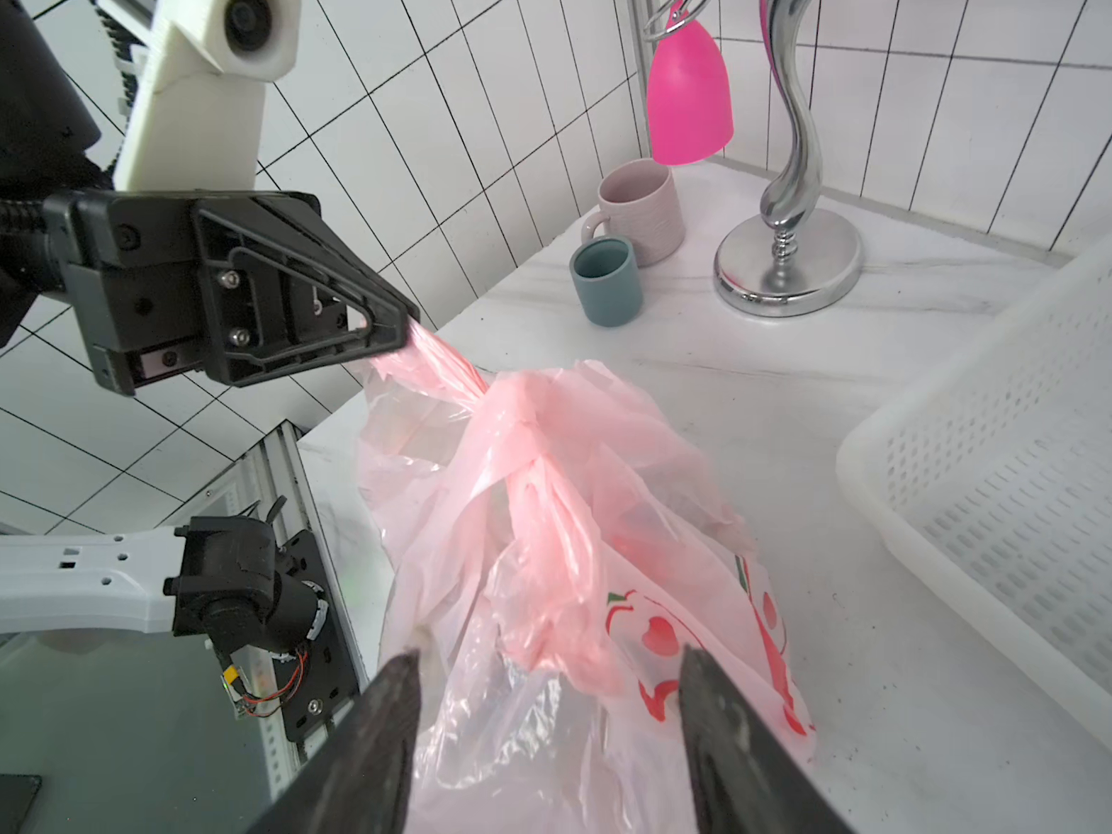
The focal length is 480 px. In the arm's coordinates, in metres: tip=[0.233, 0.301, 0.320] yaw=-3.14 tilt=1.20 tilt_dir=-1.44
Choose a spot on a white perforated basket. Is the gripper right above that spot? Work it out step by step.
White perforated basket: pixel (1043, 477)
Spot straight below the gripper: (683, 802)
Gap right in the picture ~ 0.281 m
Gap up in the picture ~ 0.167 m
Picture right, in the arm's axes = (cos(yaw), sin(yaw)) = (cos(-3.14), sin(-3.14)) = (-1.000, -0.002)
Picture up, in the arm's axes = (-sin(yaw), cos(yaw)) = (0.002, -1.000)
Move = gap right * picture right + gap up * picture up = 0.281 * (-1.000, -0.002) + 0.167 * (0.002, -1.000) = (-0.281, -0.168) m
New position = tip + move = (0.233, 0.301) + (-0.281, -0.168) = (-0.048, 0.133) m
Distance to move = sqrt((-0.281)**2 + (-0.168)**2) = 0.327 m
Lined up (within 0.02 m)? 0.327 >= 0.02, so no
